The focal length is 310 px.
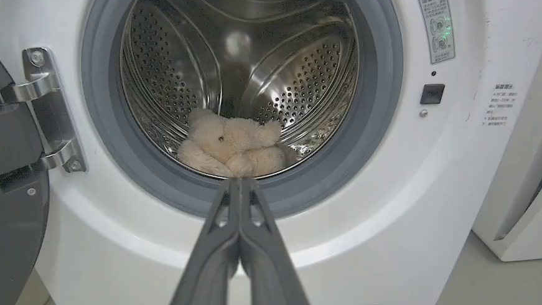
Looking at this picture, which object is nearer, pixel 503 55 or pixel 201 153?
pixel 503 55

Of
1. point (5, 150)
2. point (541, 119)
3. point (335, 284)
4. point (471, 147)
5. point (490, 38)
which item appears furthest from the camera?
point (541, 119)

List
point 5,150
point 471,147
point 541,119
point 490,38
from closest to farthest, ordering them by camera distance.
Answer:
1. point 5,150
2. point 490,38
3. point 471,147
4. point 541,119

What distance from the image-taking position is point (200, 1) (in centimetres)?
62.0

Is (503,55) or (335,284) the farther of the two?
(335,284)

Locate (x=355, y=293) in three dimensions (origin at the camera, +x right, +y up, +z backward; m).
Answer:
(0.129, -0.220, -0.473)

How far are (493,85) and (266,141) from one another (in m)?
0.328

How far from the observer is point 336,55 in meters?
0.683

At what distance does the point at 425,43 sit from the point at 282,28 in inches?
15.32

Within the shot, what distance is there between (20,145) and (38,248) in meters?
0.118

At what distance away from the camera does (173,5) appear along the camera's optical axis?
0.612m

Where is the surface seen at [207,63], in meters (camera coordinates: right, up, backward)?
(-0.144, 0.196, -0.676)

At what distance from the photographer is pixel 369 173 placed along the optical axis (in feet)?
1.298

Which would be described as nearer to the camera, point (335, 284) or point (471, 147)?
point (471, 147)

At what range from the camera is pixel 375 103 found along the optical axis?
35.2 centimetres

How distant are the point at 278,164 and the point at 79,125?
1.083 ft

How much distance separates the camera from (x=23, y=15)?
0.271 meters

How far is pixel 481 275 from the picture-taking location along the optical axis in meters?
0.727

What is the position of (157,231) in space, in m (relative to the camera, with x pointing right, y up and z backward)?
(-0.160, -0.111, -0.408)

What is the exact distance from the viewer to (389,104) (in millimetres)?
352

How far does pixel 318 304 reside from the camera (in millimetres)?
476

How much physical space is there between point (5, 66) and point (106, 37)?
0.333 feet

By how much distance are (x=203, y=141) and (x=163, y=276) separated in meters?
0.223
